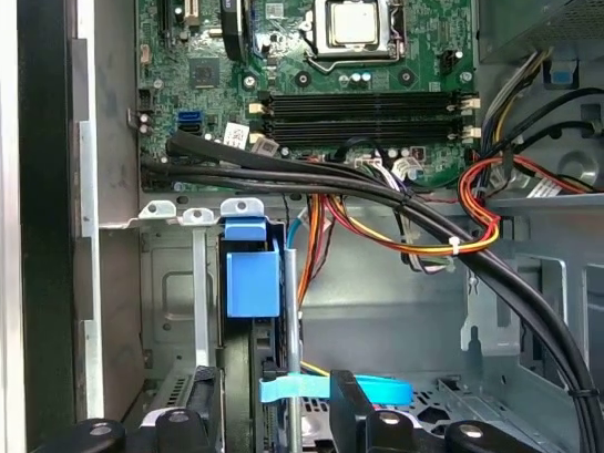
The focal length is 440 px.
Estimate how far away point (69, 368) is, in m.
0.160
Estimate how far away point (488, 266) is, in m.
0.233
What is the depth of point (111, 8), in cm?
26.7
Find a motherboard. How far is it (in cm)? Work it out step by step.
Location: (283, 49)
Edges: (139, 63), (472, 63)
Apparent span = 472 - 139 = 333 px
Physical span ~ 24.4 cm
Distance from the camera = focal length * physical span / apparent span = 440 * 24.4 / 333 = 32.2 cm
